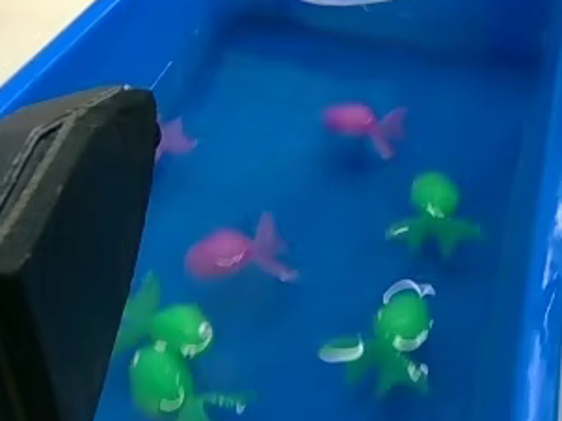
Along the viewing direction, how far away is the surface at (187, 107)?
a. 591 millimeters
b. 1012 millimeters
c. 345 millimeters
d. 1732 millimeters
c. 345 millimeters

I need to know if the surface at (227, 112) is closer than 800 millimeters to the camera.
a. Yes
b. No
a. Yes

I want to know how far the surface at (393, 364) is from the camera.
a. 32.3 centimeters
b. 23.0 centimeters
b. 23.0 centimeters

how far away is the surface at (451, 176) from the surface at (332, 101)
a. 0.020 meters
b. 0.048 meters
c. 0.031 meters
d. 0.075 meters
d. 0.075 meters

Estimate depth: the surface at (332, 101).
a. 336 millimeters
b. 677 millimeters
a. 336 millimeters

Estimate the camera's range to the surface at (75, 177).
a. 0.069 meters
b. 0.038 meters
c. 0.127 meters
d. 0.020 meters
a. 0.069 meters

